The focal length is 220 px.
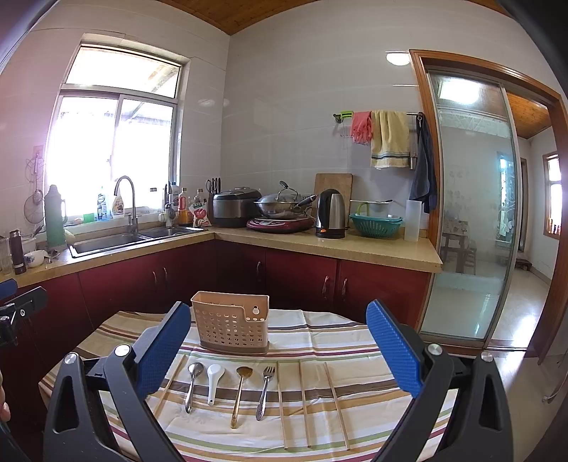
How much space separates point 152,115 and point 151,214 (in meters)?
0.84

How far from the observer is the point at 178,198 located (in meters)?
1.43

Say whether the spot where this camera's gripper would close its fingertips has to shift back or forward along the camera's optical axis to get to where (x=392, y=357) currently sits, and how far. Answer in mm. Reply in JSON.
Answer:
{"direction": "back", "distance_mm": 46}

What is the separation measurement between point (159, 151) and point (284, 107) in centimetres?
106.2

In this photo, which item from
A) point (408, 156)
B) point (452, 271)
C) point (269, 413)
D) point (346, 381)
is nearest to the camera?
point (269, 413)

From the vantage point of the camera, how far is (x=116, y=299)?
0.74 m

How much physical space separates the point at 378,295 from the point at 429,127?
1036 millimetres

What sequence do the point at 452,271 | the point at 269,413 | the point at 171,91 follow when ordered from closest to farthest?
the point at 269,413, the point at 452,271, the point at 171,91

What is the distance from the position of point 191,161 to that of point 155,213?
0.53 meters

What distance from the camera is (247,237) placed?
1081 mm

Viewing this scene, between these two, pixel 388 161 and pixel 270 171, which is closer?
pixel 388 161

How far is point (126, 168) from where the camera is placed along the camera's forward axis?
4.142ft

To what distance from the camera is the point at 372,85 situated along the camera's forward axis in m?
1.06

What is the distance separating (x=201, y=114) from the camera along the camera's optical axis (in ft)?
5.29

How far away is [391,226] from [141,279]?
48.10 inches

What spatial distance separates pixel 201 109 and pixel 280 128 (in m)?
0.78

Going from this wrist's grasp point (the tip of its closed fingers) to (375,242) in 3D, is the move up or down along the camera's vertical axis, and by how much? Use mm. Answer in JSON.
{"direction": "up", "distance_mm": 43}

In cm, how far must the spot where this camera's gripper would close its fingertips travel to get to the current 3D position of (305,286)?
83.6

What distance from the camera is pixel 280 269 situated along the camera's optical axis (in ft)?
3.30

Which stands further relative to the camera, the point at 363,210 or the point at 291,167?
the point at 291,167

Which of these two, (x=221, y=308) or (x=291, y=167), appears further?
(x=291, y=167)

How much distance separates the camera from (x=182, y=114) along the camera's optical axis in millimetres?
1459

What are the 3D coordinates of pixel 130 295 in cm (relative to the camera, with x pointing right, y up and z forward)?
(-66.1, -23.5, 79.7)

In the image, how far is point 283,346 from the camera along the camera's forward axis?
0.54 metres

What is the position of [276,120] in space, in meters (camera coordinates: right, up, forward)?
(-0.010, 0.967, 1.517)

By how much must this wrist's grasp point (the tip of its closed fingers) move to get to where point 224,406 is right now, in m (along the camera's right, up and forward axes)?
(-0.106, -0.285, 0.203)

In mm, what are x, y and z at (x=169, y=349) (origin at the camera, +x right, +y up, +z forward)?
(-52, -51, 86)
